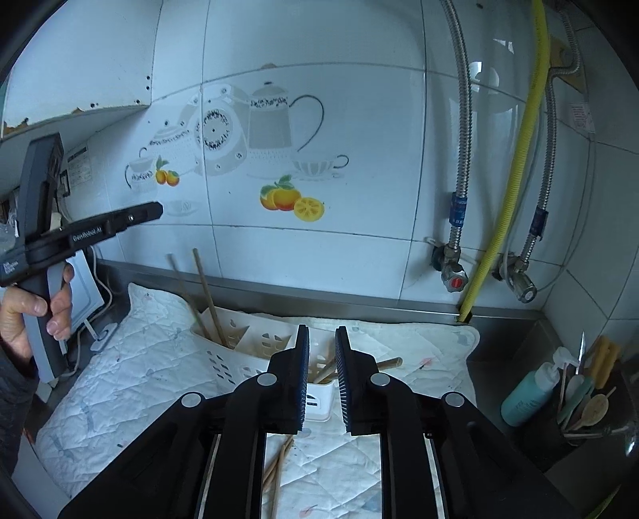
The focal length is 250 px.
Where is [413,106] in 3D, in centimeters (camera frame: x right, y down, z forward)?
(12.4, -21.4, 24.9)

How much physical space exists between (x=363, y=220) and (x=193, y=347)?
39.9 centimetres

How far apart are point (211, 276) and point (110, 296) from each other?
430mm

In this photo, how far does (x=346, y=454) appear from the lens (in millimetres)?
271

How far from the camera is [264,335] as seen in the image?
0.33 meters

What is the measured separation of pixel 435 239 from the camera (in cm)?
33.6

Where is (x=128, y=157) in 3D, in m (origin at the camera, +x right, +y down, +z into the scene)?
(-0.392, -0.234, 0.353)

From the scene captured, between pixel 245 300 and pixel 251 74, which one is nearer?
pixel 251 74

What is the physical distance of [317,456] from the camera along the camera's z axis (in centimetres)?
27.0

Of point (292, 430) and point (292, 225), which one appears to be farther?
point (292, 225)

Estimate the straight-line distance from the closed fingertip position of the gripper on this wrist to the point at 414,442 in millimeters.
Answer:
84

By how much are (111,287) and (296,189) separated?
2.161ft

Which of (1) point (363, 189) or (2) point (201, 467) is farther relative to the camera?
(1) point (363, 189)

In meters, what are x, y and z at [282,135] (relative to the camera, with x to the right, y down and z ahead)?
(-0.050, -0.190, 0.303)

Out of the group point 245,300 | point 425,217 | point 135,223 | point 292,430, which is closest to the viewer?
point 292,430

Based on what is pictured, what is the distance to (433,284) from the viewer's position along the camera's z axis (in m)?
0.37

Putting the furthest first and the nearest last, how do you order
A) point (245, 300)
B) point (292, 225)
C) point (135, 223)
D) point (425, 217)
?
point (245, 300), point (292, 225), point (425, 217), point (135, 223)

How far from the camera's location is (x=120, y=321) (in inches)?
19.03

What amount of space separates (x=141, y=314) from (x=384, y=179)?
614 mm

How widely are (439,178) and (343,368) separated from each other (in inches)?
11.94

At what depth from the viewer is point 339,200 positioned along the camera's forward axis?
338mm

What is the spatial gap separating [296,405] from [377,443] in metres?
0.31

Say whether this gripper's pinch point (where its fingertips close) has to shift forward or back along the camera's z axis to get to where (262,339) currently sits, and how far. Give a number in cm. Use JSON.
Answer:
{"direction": "forward", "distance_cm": 19.7}

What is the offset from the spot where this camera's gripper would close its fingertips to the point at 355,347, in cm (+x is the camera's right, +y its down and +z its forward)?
(6.3, 9.8, 28.4)

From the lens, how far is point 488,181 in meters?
0.27

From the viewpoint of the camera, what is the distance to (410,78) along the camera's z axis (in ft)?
0.75

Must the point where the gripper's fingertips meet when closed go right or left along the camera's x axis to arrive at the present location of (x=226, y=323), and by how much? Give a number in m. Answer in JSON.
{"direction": "left", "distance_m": 0.135}
